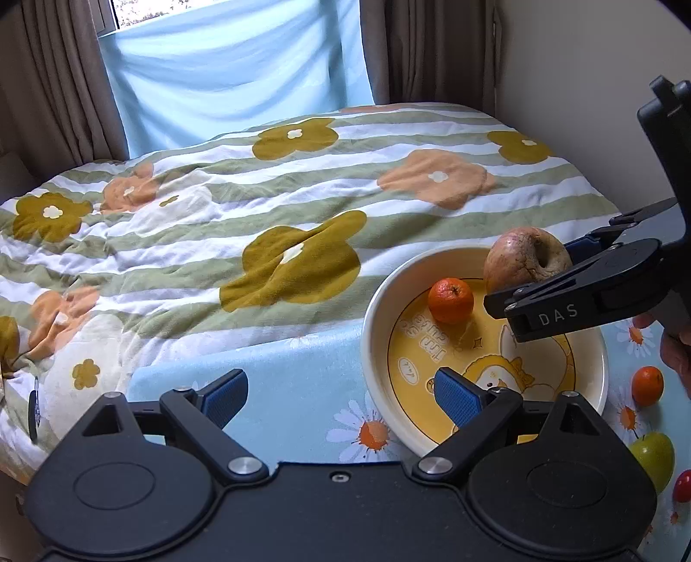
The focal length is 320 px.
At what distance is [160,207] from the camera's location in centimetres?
76.7

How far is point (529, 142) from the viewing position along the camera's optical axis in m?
0.799

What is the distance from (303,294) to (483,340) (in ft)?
1.098

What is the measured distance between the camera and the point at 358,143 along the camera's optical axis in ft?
2.757

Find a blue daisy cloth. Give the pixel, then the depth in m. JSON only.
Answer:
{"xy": [294, 389], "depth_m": 0.242}

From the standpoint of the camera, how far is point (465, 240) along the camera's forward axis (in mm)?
581

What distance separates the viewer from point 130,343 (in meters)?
0.505

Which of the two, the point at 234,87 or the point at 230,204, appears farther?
the point at 234,87

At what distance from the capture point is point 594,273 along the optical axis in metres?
0.116

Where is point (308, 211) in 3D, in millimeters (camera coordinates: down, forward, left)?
(-192, 679, 70)

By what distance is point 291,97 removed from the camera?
1.190 meters

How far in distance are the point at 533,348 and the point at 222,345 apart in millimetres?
421

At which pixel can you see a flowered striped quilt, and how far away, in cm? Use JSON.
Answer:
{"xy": [259, 208], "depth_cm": 71.5}

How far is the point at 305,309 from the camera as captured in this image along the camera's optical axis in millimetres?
503

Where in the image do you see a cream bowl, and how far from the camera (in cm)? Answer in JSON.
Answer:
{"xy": [376, 303], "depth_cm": 24.1}

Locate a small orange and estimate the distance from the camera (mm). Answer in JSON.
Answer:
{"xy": [450, 301], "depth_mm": 239}

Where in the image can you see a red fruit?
(683, 486)

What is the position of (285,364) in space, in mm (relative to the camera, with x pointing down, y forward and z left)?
(52, 256, 44)

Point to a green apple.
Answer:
(657,458)

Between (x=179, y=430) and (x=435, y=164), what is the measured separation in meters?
0.814

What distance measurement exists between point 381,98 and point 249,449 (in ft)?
4.622

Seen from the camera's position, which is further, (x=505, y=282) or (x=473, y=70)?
(x=473, y=70)

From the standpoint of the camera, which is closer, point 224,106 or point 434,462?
point 434,462
